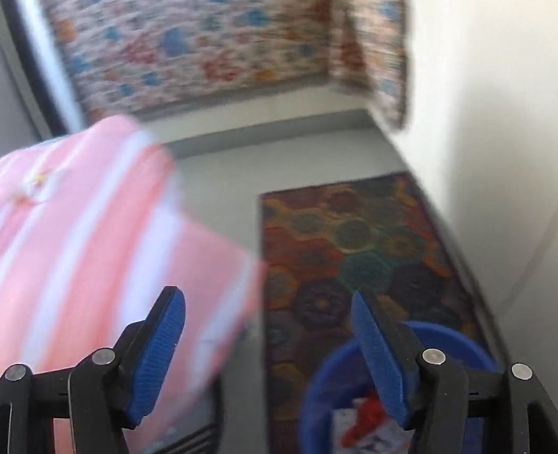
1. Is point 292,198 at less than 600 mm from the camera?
No.
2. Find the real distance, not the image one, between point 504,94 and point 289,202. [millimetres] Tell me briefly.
About 665 mm apart.
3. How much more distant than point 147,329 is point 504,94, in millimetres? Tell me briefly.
By about 278 mm.
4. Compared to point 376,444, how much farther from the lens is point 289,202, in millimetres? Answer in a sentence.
My estimate is 553 mm.
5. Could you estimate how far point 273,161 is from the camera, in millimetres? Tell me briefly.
About 1100 mm from the camera.
